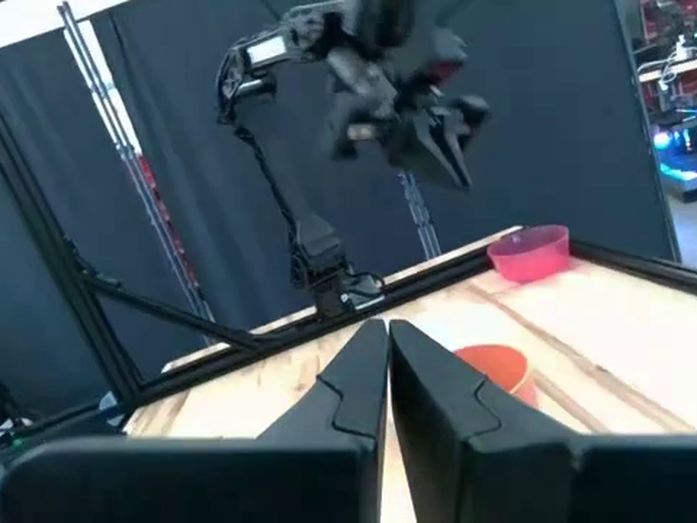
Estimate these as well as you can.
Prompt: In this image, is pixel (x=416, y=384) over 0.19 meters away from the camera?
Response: Nope

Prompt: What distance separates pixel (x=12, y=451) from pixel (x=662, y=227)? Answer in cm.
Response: Approx. 185.3 centimeters

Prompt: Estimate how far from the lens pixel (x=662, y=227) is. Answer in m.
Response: Approx. 1.586 meters

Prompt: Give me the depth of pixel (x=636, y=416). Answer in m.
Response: Approx. 0.355 meters

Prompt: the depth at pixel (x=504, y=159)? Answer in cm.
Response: Approx. 154.1 centimeters

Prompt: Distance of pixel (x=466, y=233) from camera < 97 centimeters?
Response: Nope

